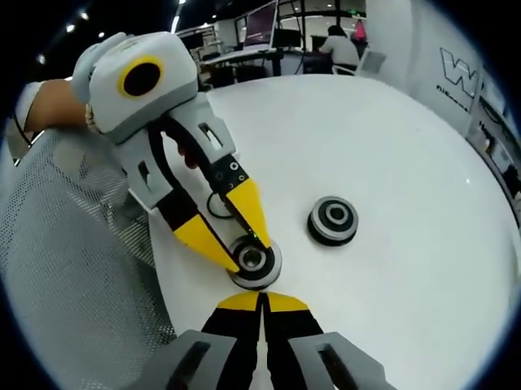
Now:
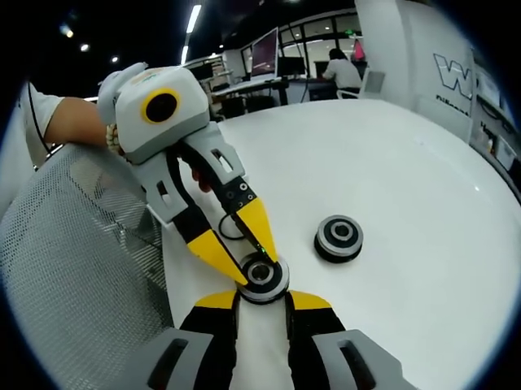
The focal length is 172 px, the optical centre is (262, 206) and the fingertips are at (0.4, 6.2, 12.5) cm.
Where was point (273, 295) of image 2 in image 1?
[265, 282]
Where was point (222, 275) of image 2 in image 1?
[212, 262]
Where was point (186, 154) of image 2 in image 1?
[171, 129]
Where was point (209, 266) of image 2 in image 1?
[198, 254]
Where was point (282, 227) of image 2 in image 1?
[274, 205]
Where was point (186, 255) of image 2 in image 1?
[173, 240]
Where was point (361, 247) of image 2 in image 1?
[356, 231]
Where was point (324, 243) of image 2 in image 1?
[318, 225]
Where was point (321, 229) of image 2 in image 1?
[315, 210]
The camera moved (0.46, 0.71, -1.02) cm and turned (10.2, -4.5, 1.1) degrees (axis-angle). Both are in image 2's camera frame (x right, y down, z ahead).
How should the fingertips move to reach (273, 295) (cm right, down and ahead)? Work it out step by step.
Same point in image 1: (265, 282)
Lens distortion: too large to triangulate
Depth ≈ 10.9 cm
Right of the camera ≈ 0.8 cm
Down from the camera ≈ 6.3 cm
From the fingertips = (right, down, depth) − fingertips = (0.8, 6.3, 10.9) − (0.4, 6.2, 12.5) = (0.4, 0.1, -1.6) cm
Would the fingertips close on that exact spot? yes
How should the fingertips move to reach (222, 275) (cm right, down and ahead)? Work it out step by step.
Same point in image 1: (212, 262)
Lens distortion: too large to triangulate
Depth ≈ 14.3 cm
Right of the camera ≈ -3.6 cm
Down from the camera ≈ 6.2 cm
From the fingertips = (right, down, depth) − fingertips = (-3.6, 6.2, 14.3) − (0.4, 6.2, 12.5) = (-4.0, 0.0, 1.8) cm
Would the fingertips close on that exact spot? no
